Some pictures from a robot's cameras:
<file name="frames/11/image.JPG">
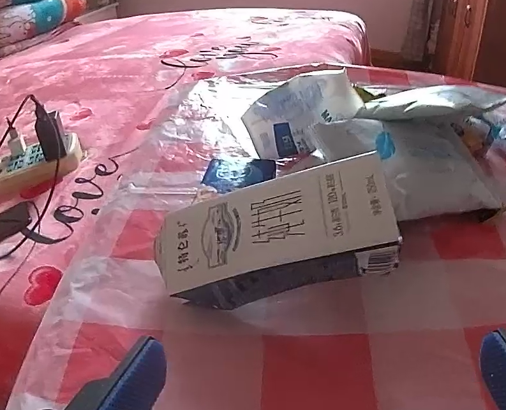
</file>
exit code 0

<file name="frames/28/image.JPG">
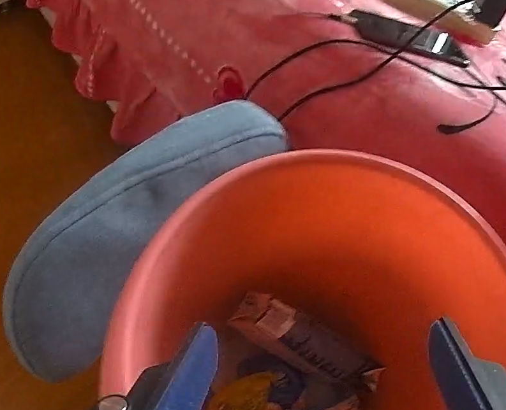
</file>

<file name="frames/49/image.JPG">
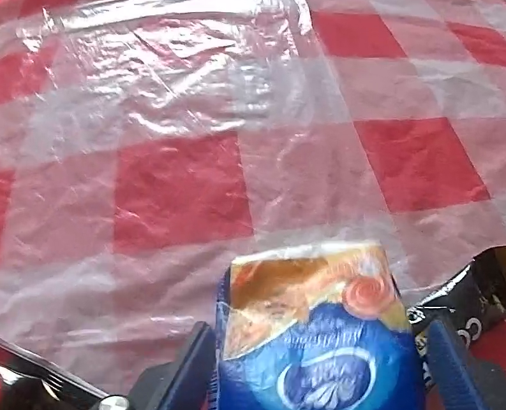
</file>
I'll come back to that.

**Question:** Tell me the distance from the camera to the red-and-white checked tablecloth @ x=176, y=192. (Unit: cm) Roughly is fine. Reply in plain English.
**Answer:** Roughly 16cm.

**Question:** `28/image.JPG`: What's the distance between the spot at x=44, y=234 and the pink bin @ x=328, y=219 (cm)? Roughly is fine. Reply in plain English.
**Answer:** roughly 17cm

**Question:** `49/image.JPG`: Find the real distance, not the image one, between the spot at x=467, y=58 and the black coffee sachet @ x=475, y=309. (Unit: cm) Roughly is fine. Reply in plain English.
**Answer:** Approximately 19cm.

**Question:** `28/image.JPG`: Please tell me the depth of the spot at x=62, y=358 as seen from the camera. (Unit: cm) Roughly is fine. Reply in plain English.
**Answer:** I'd say 20cm.

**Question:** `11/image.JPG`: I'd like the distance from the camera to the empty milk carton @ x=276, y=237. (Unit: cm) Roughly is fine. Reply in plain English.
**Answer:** That's 20cm.

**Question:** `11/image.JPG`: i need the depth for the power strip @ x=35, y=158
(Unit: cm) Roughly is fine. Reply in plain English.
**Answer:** Close to 58cm.

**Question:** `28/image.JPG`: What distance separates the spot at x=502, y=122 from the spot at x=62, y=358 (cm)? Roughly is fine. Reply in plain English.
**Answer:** Straight line: 39cm.

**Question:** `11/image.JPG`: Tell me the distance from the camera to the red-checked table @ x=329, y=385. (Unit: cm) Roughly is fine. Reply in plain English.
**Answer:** 18cm.

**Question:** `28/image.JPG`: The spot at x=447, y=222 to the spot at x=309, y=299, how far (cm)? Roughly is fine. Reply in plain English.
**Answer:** Roughly 13cm.

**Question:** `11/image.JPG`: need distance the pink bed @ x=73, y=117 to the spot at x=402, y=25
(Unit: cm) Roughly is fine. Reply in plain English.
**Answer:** 235cm or so.

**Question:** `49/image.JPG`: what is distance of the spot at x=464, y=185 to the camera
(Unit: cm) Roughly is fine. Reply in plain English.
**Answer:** The camera is 17cm from the spot at x=464, y=185.

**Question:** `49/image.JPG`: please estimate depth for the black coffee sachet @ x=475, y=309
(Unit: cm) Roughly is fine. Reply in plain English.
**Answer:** It's 12cm away.

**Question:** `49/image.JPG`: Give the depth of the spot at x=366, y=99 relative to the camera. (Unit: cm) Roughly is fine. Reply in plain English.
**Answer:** That's 20cm.

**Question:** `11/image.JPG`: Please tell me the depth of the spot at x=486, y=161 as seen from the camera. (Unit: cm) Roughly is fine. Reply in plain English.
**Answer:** About 34cm.

